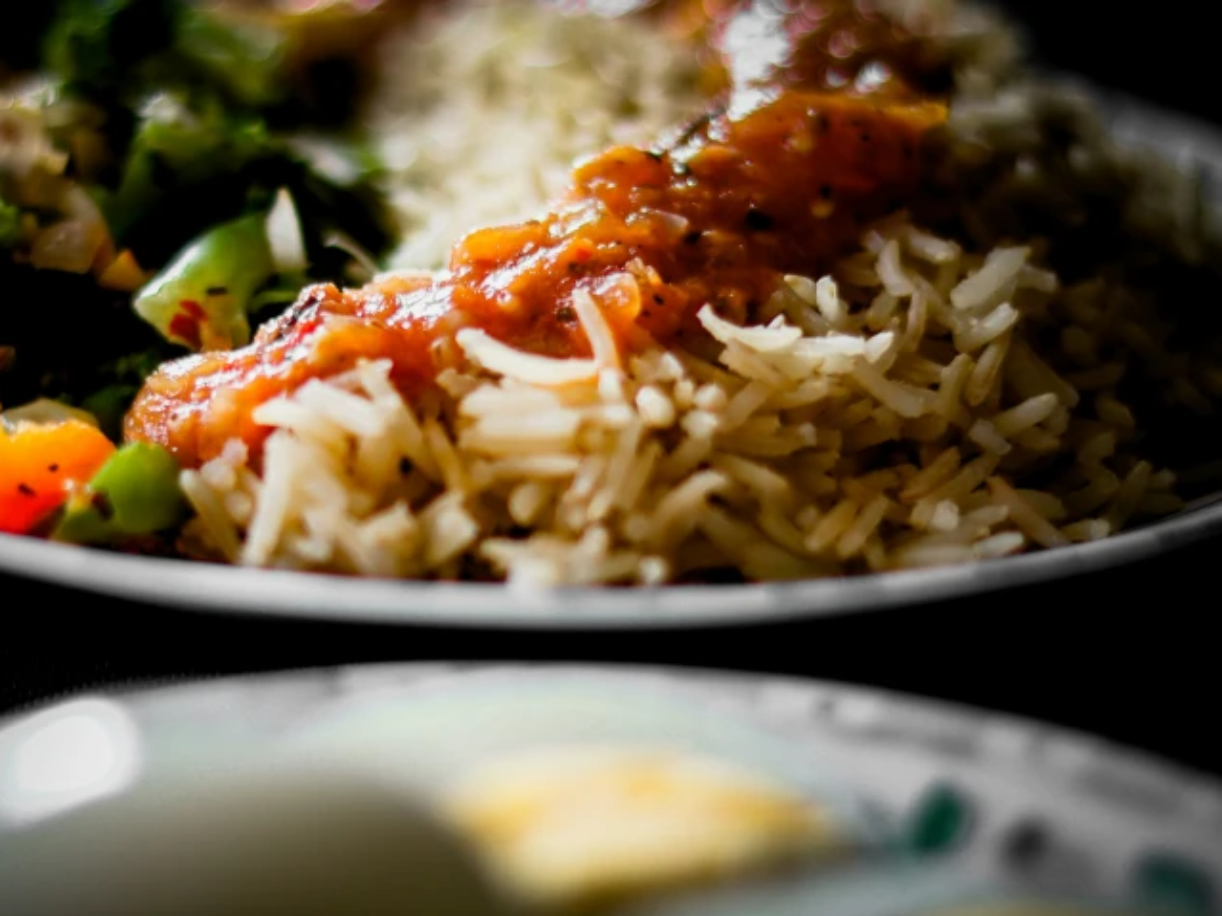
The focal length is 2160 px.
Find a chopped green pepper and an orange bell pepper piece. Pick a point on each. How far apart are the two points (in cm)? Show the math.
Chopped green pepper: at (209, 285), depth: about 26.9 cm
Orange bell pepper piece: at (27, 465), depth: about 24.3 cm
Gap across the image: about 2.9 cm
Depth gap = 26.9 - 24.3 = 2.6 cm
Straight-line distance = sqrt(gap across the image^2 + depth gap^2) = sqrt(2.9^2 + 2.6^2) = 3.9 cm
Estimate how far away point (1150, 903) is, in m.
0.154
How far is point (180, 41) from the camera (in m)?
0.343
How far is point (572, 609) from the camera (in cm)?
20.1
